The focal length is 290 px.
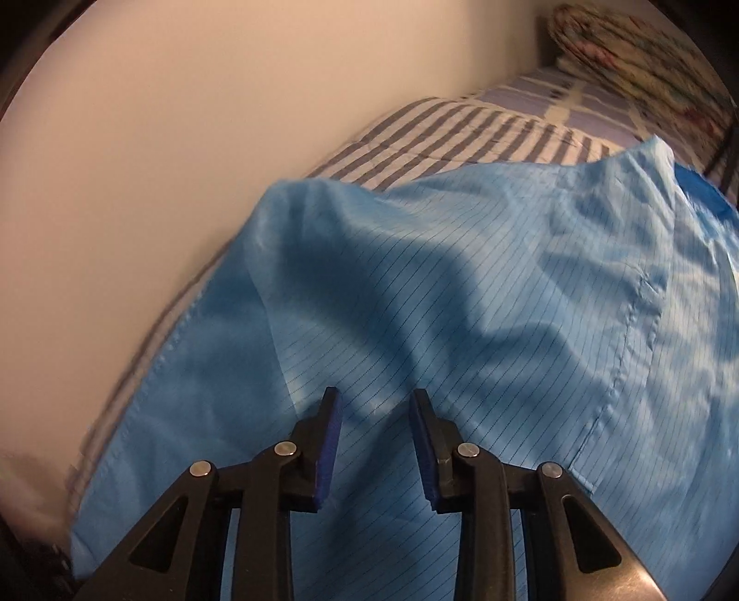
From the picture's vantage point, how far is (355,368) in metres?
0.13

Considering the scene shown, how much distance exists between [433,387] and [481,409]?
22 millimetres

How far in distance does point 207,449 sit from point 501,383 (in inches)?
5.71

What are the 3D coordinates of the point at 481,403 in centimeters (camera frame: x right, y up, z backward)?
(4.5, -3.4, -10.8)

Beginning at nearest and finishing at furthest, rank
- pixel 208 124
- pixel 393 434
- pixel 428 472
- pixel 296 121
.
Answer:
pixel 428 472
pixel 393 434
pixel 208 124
pixel 296 121

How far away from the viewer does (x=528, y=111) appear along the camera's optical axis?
0.944 ft

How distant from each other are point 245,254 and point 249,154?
0.349 feet

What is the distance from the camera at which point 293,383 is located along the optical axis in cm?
12.5

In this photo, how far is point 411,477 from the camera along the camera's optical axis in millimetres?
96

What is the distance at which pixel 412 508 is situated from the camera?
0.09 m

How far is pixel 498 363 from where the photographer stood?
113mm

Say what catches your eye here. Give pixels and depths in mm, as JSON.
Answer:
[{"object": "wall", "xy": [162, 139], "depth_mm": 125}]

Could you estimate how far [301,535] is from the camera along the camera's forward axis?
91 mm

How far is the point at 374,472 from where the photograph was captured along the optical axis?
100 mm

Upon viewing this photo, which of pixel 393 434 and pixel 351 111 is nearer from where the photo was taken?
pixel 393 434

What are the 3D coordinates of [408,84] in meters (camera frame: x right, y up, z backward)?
(0.048, 0.305, -0.275)

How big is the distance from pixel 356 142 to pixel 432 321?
244mm

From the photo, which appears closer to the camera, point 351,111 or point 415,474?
point 415,474
